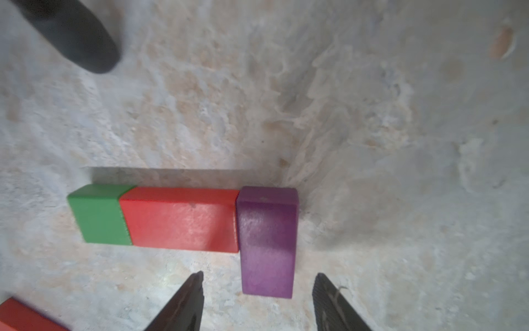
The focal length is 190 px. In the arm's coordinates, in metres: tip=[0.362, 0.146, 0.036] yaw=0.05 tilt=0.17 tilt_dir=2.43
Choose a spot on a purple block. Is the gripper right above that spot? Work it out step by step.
Purple block: at (266, 241)
Going straight down, the gripper lands at: (260, 269)
Error right in the image ≈ 0.003 m
Error up in the image ≈ 0.018 m
Image right, in the arm's axes = (cos(yaw), sin(yaw)) = (cos(0.05), sin(0.05)) = (0.999, 0.050)
Image up, in the arm's axes = (-sin(yaw), cos(yaw)) = (-0.050, 0.999)
Move = error right × image right + error up × image up = 0.003 × (0.999, 0.050) + 0.018 × (-0.050, 0.999) = (0.002, 0.018) m
Goal = tip + move = (0.362, 0.146) + (0.002, 0.018) = (0.364, 0.164) m
Length of the move = √(0.002² + 0.018²) = 0.018 m
Lined up (within 0.02 m)? 0.018 < 0.02, so yes
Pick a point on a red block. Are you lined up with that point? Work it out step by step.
Red block: at (180, 221)
Going straight down, the gripper lands at: (260, 269)
Error right in the image ≈ -0.042 m
Error up in the image ≈ 0.025 m
Image right, in the arm's axes = (cos(yaw), sin(yaw)) = (cos(0.05), sin(0.05)) = (0.999, 0.050)
Image up, in the arm's axes = (-sin(yaw), cos(yaw)) = (-0.050, 0.999)
Move = error right × image right + error up × image up = -0.042 × (0.999, 0.050) + 0.025 × (-0.050, 0.999) = (-0.043, 0.023) m
Goal = tip + move = (0.362, 0.146) + (-0.043, 0.023) = (0.319, 0.169) m
Length of the move = √((-0.043)² + 0.023²) = 0.049 m
Lined up (within 0.02 m)? 0.049 ≥ 0.02, so no
